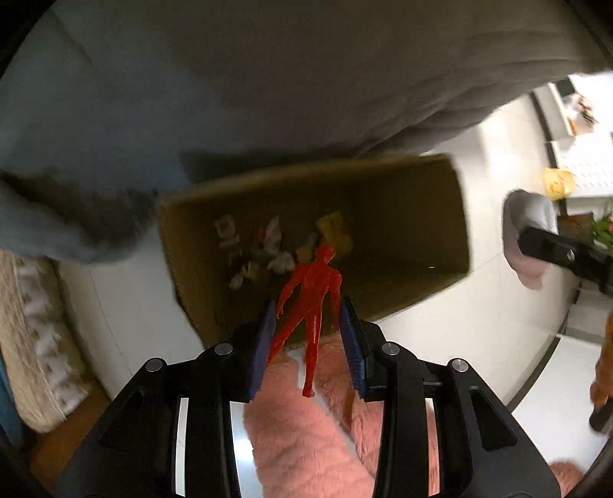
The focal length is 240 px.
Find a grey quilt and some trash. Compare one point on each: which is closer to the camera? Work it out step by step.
Grey quilt: at (248, 92), depth ≈ 13.0 cm
Trash: at (333, 227), depth ≈ 60.9 cm
Compare the depths: 13.0 < 60.9
Answer: grey quilt
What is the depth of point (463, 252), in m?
0.31
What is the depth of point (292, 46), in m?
0.09
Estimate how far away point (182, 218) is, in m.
0.25
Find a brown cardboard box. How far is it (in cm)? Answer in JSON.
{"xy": [401, 208], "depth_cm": 43.6}
